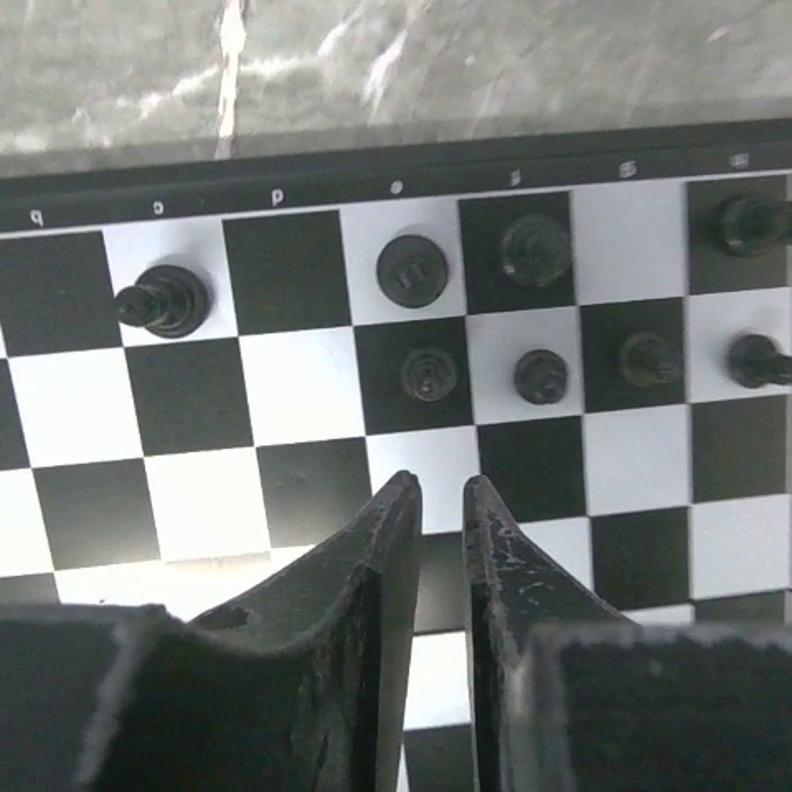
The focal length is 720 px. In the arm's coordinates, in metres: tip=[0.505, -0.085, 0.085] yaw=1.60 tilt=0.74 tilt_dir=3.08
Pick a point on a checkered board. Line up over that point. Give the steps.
Checkered board: at (94, 454)
Going straight down, the gripper lands at: (432, 429)
Gap right in the picture: about -0.096 m
Gap up in the picture: about -0.007 m
Picture right, in the arm's axes = (cos(yaw), sin(yaw)) = (cos(1.60), sin(1.60)) = (-0.029, 1.000)
Picture up, in the arm's axes = (-sin(yaw), cos(yaw)) = (-1.000, -0.029)
Move = gap right * picture right + gap up * picture up = -0.096 * (-0.029, 1.000) + (-0.007) * (-1.000, -0.029) = (0.010, -0.096) m
New position = tip + move = (0.505, -0.085) + (0.010, -0.096) = (0.515, -0.181) m
Length of the move = sqrt(0.010^2 + (-0.096)^2) = 0.097 m
Lined up to begin with (within 0.02 m)? 0.097 >= 0.02, so no
